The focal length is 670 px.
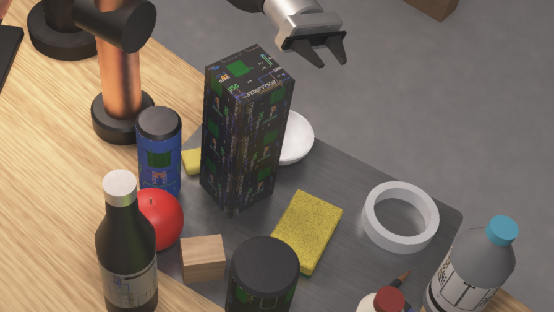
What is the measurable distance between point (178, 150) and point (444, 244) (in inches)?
14.43

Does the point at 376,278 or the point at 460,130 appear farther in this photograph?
the point at 460,130

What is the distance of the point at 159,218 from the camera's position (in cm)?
77.6

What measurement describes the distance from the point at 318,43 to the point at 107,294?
0.44 m

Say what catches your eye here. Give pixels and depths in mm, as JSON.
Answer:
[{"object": "can", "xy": [262, 276], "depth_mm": 697}, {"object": "box", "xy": [243, 128], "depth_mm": 729}]

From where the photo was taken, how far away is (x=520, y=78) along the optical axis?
213.1cm

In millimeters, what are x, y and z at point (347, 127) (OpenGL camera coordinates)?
(200, 80, -1913)

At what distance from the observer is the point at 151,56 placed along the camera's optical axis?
3.388 feet

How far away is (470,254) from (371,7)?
5.473ft

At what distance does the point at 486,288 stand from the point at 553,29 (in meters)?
1.84

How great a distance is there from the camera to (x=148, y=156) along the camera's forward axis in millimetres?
792

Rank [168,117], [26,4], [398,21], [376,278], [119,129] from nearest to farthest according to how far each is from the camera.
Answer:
[168,117] → [376,278] → [119,129] → [26,4] → [398,21]

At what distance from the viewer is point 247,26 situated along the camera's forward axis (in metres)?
2.13

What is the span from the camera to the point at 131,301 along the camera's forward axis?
72.1 centimetres

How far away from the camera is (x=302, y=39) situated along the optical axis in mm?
900

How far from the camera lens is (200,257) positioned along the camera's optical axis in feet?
2.55

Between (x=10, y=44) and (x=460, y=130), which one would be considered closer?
(x=10, y=44)

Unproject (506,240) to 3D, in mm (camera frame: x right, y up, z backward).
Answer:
(233, -86, -682)
